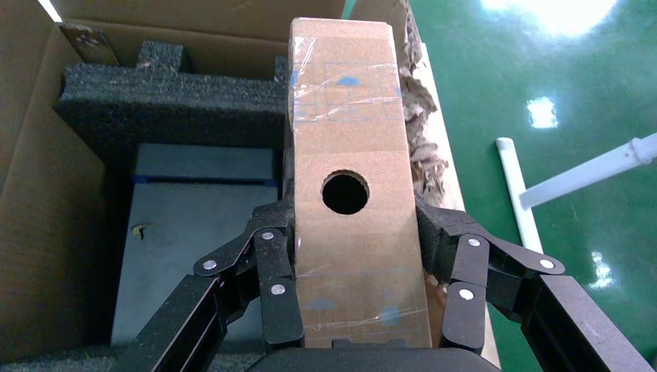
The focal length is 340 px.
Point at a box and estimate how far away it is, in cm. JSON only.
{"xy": [361, 294], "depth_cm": 12.7}
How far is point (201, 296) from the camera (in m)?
0.092
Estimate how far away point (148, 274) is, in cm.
37.4
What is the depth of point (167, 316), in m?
0.085
